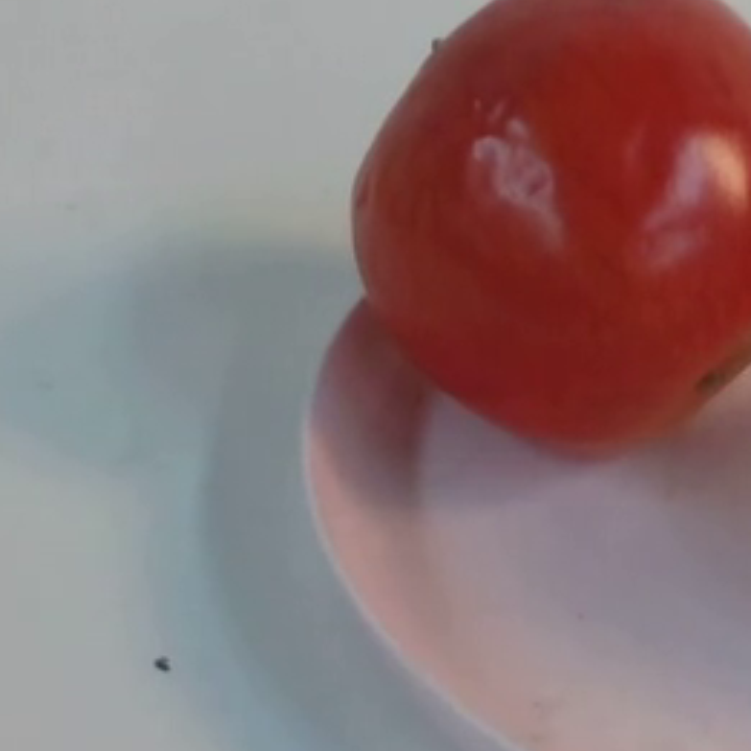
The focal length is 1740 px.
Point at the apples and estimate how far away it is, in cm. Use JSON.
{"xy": [599, 202], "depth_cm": 27.4}
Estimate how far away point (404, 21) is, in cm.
46.2
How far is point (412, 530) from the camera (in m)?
0.308
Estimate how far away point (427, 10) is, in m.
0.466
